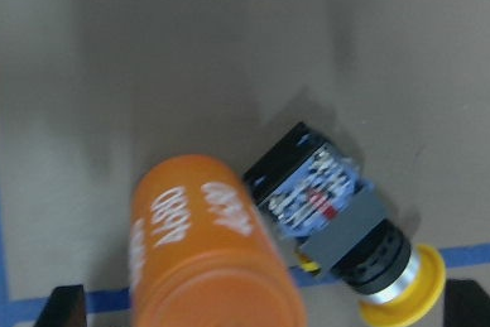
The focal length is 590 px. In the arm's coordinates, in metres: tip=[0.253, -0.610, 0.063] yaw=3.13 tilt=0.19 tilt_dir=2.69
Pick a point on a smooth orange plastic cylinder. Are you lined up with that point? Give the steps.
Smooth orange plastic cylinder: pixel (217, 307)
Where the gripper would land: (259, 295)
Gap right in the picture ≈ -0.013 m
Gap up in the picture ≈ 0.001 m
Picture right, in the arm's axes = (cos(yaw), sin(yaw)) = (cos(3.13), sin(3.13)) = (-1.000, 0.012)
Picture up, in the arm's axes = (-sin(yaw), cos(yaw)) = (-0.012, -1.000)
Move = gap right × picture right + gap up × picture up = -0.013 × (-1.000, 0.012) + 0.001 × (-0.012, -1.000) = (0.013, -0.001) m
Goal = tip + move = (0.253, -0.610) + (0.013, -0.001) = (0.266, -0.611) m
Length of the move = √(0.013² + (-0.001)²) = 0.013 m
Lined up (within 0.02 m)? 0.013 < 0.02, so yes
